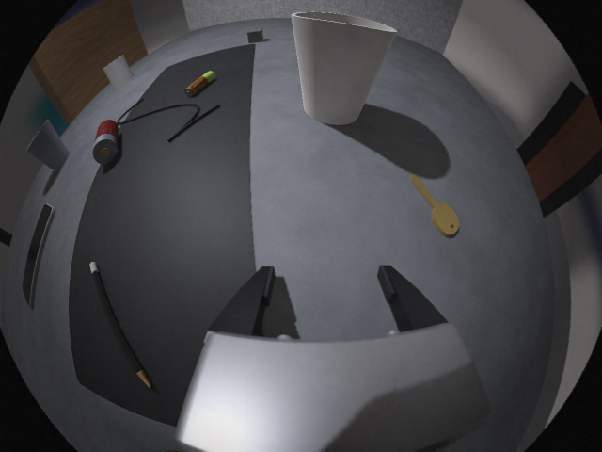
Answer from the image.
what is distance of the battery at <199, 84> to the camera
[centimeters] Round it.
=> It's 18 cm away.
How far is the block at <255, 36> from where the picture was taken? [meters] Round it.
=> Roughly 0.27 m.
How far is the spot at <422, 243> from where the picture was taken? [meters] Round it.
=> Somewhere near 0.12 m.
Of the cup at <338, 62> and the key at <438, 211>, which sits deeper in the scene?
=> The key is more distant.
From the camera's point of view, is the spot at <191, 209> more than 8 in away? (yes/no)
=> No.
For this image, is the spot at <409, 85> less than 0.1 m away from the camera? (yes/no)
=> No.
